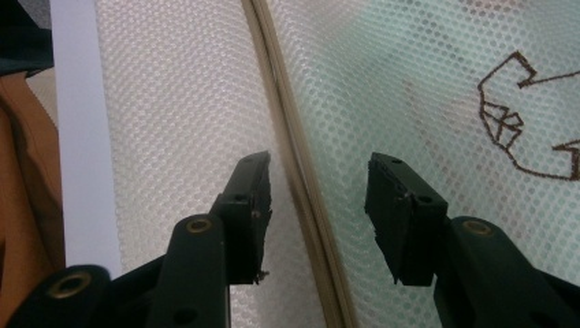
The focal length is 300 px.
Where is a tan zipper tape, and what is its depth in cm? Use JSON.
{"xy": [333, 290], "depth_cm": 12.5}
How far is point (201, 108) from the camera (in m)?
0.147
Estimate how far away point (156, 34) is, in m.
0.157
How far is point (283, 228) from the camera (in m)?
0.130
